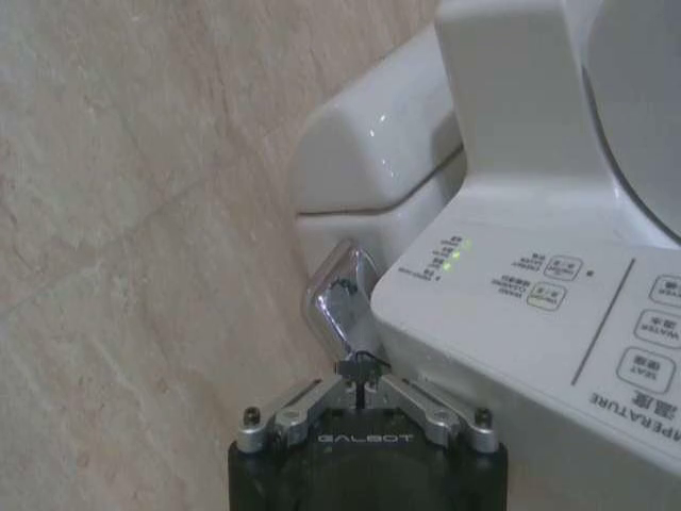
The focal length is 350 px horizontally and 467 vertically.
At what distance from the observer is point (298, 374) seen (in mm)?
421

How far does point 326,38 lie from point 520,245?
13.85 inches

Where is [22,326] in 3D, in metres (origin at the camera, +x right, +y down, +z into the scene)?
(-0.267, 0.041, 0.288)

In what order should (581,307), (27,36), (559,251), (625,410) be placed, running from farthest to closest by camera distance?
1. (27,36)
2. (559,251)
3. (581,307)
4. (625,410)

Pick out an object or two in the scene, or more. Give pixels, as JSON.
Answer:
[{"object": "shiny flush handle", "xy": [343, 301]}]

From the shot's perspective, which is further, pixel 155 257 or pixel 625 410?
pixel 155 257

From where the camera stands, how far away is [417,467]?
0.364ft

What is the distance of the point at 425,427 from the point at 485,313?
0.05 metres

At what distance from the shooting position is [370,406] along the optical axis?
0.536 feet

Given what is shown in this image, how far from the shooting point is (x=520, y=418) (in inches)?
4.84

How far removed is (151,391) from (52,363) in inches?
3.16

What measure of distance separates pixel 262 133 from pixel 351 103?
16.8 centimetres

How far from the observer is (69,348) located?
0.30 meters

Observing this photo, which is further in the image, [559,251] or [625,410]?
[559,251]

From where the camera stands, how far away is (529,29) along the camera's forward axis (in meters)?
0.16

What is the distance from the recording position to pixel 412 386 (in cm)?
15.1

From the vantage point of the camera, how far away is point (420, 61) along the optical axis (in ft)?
0.90

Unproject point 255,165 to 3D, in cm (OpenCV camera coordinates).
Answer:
(-9.8, -7.9, 38.5)
